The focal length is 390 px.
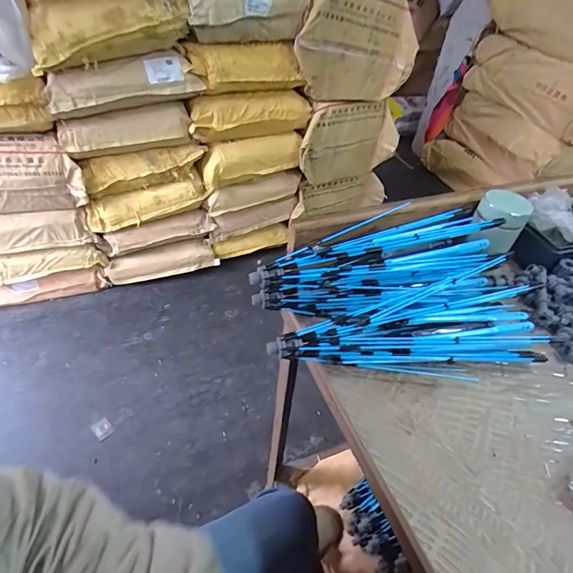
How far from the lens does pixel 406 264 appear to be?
0.476 metres

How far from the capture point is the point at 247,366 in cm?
129.4

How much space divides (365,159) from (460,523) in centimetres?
142.9

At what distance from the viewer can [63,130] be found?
3.714 ft

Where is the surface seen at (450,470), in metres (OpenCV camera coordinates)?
(0.157, 0.175, 0.368)

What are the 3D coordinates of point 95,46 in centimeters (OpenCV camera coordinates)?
(-48.1, -60.2, 97.0)

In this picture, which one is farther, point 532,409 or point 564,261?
point 564,261

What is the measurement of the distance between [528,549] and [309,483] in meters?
0.671

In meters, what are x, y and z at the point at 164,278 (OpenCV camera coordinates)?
(-0.479, -0.030, 1.515)

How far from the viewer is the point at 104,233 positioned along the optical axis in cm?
133.3

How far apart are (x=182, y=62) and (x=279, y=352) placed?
3.615ft

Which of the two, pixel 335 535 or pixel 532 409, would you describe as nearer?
pixel 532 409

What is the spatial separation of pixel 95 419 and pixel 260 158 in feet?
3.285

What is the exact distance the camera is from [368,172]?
1620 mm

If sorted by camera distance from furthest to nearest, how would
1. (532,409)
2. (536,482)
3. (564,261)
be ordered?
(564,261), (532,409), (536,482)

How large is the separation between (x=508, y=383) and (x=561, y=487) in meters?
0.111

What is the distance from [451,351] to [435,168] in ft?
6.233

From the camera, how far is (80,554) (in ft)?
0.909

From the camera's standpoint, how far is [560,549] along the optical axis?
1.074 feet

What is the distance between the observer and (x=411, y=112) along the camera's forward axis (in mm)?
2451

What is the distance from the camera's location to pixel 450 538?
1.071 feet

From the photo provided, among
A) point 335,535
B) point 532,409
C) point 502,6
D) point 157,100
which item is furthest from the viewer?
point 502,6

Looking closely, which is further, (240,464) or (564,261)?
(240,464)
